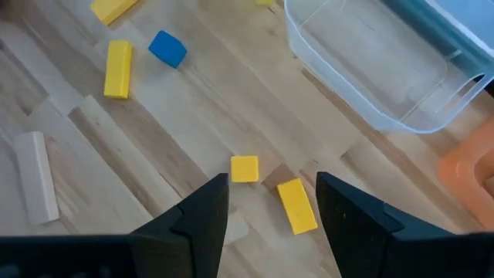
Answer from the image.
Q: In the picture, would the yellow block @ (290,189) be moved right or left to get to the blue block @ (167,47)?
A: left
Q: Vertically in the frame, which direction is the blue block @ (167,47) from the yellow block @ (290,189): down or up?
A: up
